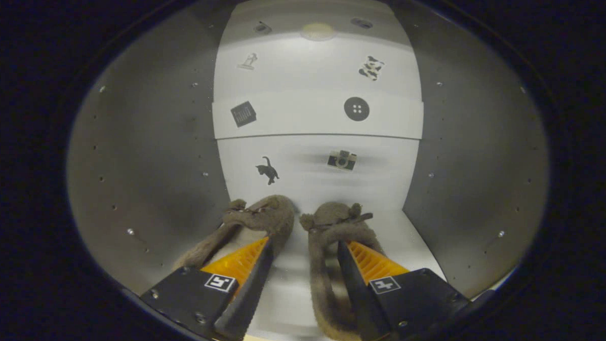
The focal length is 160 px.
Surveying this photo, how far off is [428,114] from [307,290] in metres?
0.324

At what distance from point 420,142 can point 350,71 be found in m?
0.177

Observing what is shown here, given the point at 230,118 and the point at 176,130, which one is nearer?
the point at 176,130

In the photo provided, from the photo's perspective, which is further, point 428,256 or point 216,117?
point 216,117

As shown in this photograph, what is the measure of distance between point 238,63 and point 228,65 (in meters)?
0.019

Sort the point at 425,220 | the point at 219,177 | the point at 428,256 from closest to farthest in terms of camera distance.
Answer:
the point at 428,256
the point at 425,220
the point at 219,177

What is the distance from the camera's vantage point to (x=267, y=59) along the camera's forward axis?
0.658ft

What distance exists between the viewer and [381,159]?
0.246 meters

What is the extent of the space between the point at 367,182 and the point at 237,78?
0.300 m

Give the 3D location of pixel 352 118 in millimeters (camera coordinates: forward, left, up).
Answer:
(227, -74, 90)

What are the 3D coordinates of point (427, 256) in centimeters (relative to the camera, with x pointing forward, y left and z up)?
(14.6, -17.8, -13.8)

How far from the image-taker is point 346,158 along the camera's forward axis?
0.250 m

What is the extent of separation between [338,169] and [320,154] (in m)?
0.041

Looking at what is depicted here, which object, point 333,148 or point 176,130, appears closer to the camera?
point 176,130

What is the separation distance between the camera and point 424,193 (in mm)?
209

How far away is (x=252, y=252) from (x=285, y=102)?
225 millimetres

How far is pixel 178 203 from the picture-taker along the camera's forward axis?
16.0 cm

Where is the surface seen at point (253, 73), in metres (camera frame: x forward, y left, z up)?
(0.210, 0.081, 0.181)

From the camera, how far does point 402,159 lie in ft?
0.793

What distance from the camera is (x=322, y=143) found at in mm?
245

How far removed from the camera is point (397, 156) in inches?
9.50

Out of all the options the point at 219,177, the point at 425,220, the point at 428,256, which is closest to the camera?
the point at 428,256

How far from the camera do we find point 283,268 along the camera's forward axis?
15.7 cm
